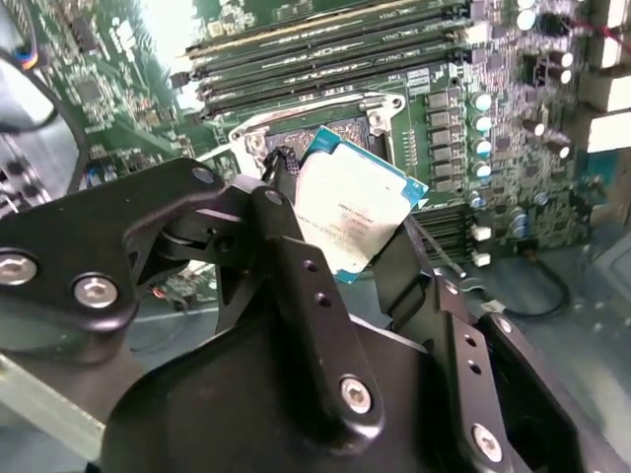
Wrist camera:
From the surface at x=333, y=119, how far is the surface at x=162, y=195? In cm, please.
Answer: About 15.3 cm, straight-line.
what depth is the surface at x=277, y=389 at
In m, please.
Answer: Approximately 0.064 m.
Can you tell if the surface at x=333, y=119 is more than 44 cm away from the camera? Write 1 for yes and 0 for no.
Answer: 0
